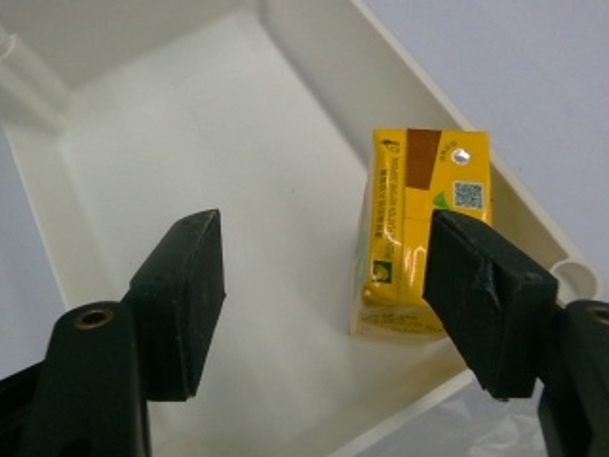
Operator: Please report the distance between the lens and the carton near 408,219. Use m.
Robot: 0.134m, roughly.
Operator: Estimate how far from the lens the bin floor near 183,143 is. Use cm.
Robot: Around 27.5cm.
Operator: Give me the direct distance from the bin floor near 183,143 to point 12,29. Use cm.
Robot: Roughly 11.6cm.
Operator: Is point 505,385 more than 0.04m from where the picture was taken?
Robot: Yes.
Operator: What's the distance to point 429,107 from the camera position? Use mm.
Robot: I'd estimate 190mm.
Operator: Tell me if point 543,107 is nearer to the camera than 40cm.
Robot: Yes.
